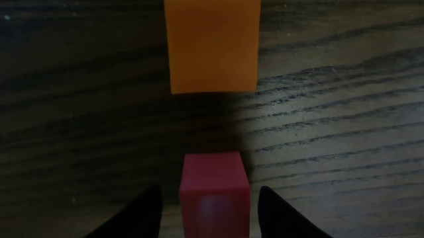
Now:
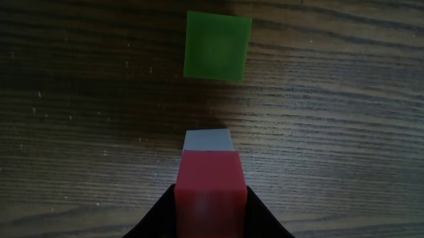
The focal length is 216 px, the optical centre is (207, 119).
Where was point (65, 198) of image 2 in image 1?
out of view
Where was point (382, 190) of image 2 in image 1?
out of view
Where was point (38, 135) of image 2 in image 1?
out of view
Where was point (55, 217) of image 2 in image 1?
out of view
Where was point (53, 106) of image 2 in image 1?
out of view
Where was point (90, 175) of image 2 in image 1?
out of view
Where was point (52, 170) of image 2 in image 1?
out of view
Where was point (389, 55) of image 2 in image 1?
out of view
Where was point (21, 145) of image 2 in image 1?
out of view
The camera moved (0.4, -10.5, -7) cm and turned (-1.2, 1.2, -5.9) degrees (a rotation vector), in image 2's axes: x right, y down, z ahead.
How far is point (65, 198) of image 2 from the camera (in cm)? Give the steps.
In image 1: out of view, so can't triangulate
Depth by eye: about 14.4 cm
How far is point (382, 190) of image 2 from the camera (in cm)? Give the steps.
In image 1: out of view, so can't triangulate
Depth by eye: about 14.7 cm
